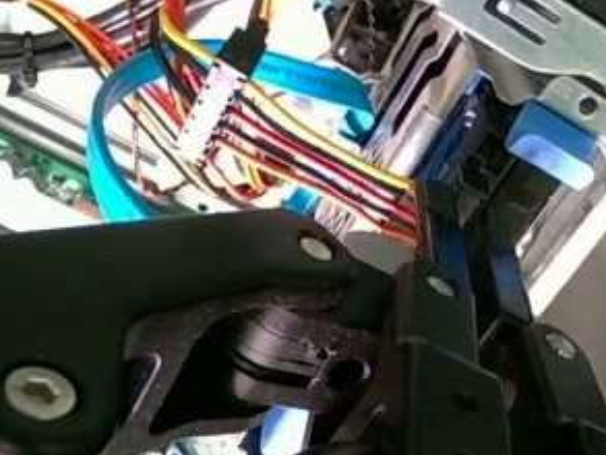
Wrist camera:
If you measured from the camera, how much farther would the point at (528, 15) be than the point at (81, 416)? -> Something like 2.3 inches.
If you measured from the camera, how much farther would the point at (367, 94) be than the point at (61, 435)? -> Something like 5.5 inches.
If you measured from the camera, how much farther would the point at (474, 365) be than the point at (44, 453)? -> Something like 1.4 inches.
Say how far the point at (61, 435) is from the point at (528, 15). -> The distance is about 3.8 inches.
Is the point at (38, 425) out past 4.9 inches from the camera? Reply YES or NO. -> NO
